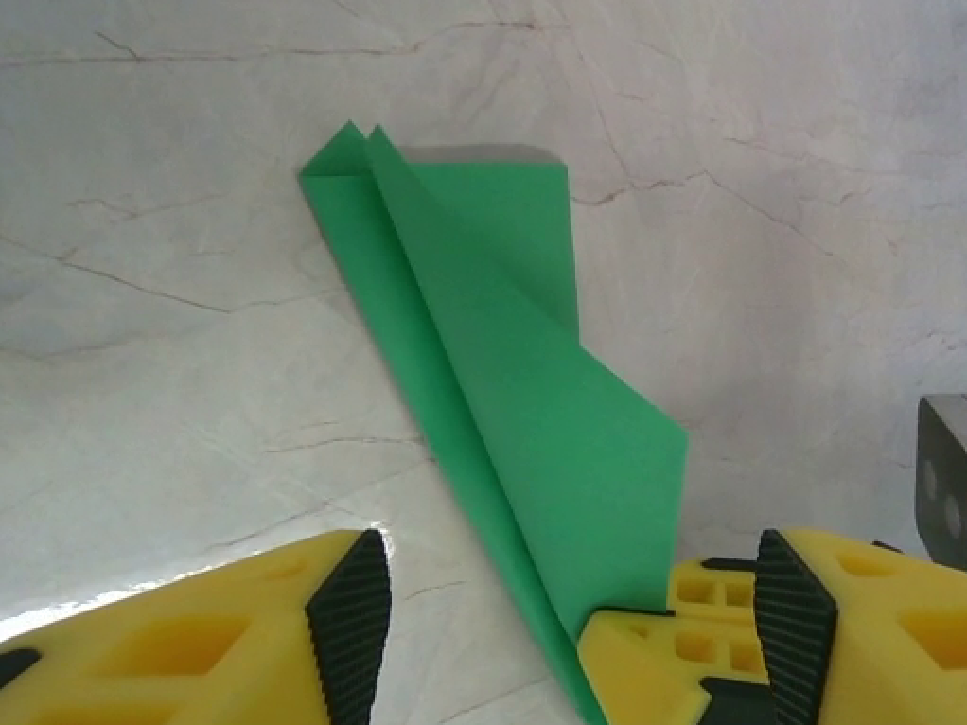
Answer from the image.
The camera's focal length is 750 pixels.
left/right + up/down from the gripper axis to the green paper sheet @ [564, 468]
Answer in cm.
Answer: Left 0.1 cm / down 4.8 cm
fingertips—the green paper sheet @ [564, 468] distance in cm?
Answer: About 9.0 cm
